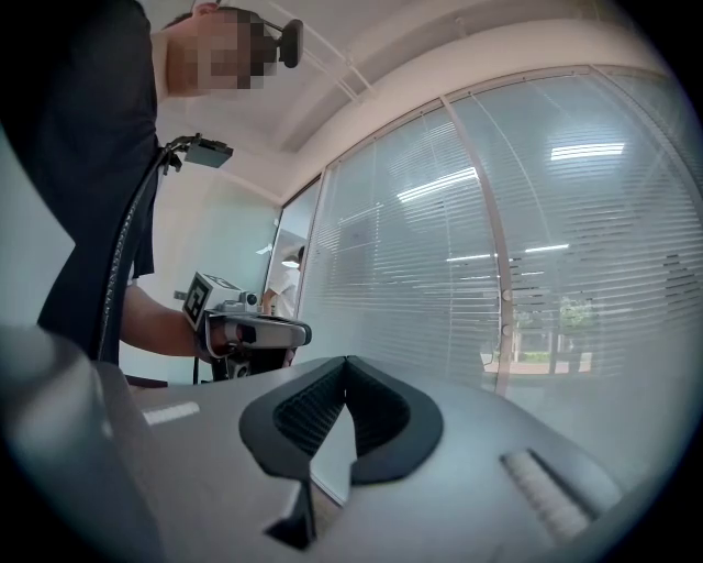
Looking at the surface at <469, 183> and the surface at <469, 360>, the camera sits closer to the surface at <469, 360>.
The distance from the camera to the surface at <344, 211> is 0.913m.
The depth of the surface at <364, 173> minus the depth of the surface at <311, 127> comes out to -0.714m.
